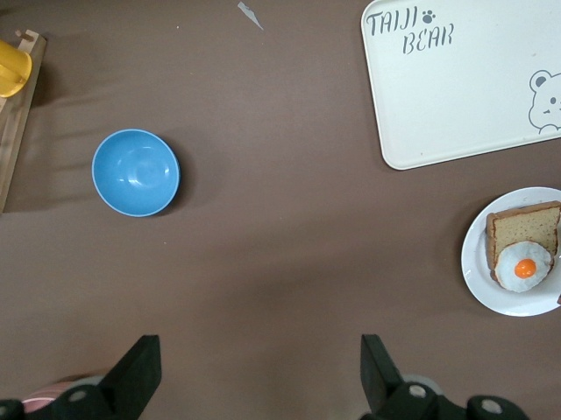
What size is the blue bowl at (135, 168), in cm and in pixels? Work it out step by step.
Actual size: about 13.6 cm
Edge pixels: (135, 129), (135, 216)
Apparent size = 216 - 129 = 87 px
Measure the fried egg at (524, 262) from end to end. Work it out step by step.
Actual size: about 8.8 cm
Edge pixels: (502, 285), (541, 246)
Apparent size = sqrt((541 - 502)^2 + (285 - 246)^2) = 55 px
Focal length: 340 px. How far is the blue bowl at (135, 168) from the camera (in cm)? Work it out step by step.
Distance = focal length * actual size / apparent size = 340 * 13.6 / 87 = 53.1 cm
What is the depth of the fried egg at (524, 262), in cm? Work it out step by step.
Distance = focal length * actual size / apparent size = 340 * 8.8 / 55 = 54.4 cm
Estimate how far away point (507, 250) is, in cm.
55.5
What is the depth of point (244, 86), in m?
0.55
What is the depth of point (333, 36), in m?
0.53
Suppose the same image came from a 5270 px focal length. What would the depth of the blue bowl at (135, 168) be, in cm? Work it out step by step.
Distance = focal length * actual size / apparent size = 5270 * 13.6 / 87 = 823.8 cm
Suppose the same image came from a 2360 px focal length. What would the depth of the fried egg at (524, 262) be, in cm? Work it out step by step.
Distance = focal length * actual size / apparent size = 2360 * 8.8 / 55 = 377.6 cm
